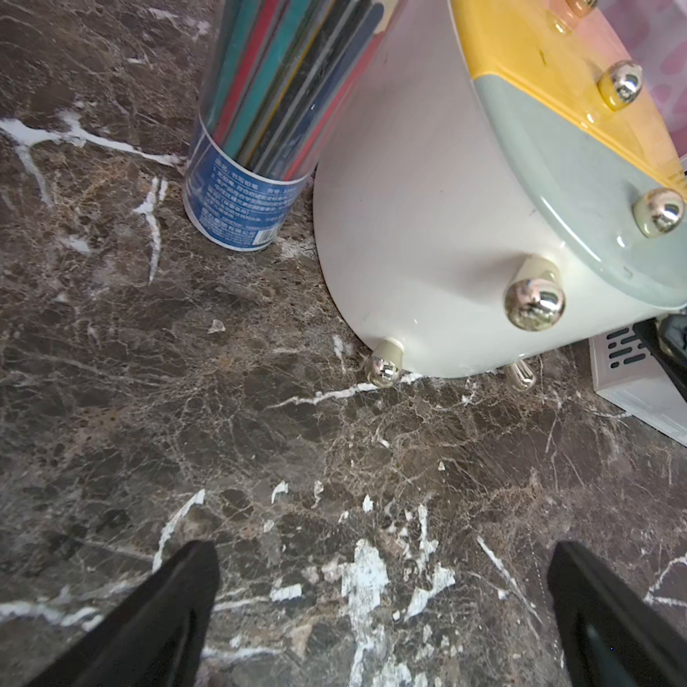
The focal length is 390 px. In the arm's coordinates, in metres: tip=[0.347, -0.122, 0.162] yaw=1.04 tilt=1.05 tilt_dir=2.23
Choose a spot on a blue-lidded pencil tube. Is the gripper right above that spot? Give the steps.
Blue-lidded pencil tube: at (294, 51)
Spot straight below the gripper: (236, 555)
Error right in the image ≈ -0.040 m (as if seen from straight overhead; perspective puts the point's pixel right of the landing spot)
Error up in the image ≈ 0.167 m
Image right, in the arm's axes = (cos(yaw), sin(yaw)) = (cos(1.04), sin(1.04)) = (0.506, 0.862)
Image up, in the arm's axes = (-sin(yaw), cos(yaw)) = (-0.862, 0.506)
Move = error right × image right + error up × image up = -0.040 × (0.506, 0.862) + 0.167 × (-0.862, 0.506) = (-0.164, 0.050) m
Target = tip + move = (0.347, -0.122) + (-0.164, 0.050) = (0.183, -0.072) m
Length of the move = √((-0.164)² + 0.050²) = 0.171 m
Lined up (within 0.02 m)? 0.171 ≥ 0.02, so no
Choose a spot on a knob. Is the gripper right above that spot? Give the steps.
Knob: at (622, 79)
Spot straight below the gripper: (236, 555)
Error right in the image ≈ 0.108 m
Error up in the image ≈ 0.199 m
Image right, in the arm's axes = (cos(yaw), sin(yaw)) = (cos(1.04), sin(1.04)) = (0.506, 0.862)
Image up, in the arm's axes = (-sin(yaw), cos(yaw)) = (-0.862, 0.506)
Move = error right × image right + error up × image up = 0.108 × (0.506, 0.862) + 0.199 × (-0.862, 0.506) = (-0.117, 0.194) m
Target = tip + move = (0.347, -0.122) + (-0.117, 0.194) = (0.230, 0.072) m
Length of the move = √((-0.117)² + 0.194²) = 0.227 m
Lined up (within 0.02 m)? 0.227 ≥ 0.02, so no
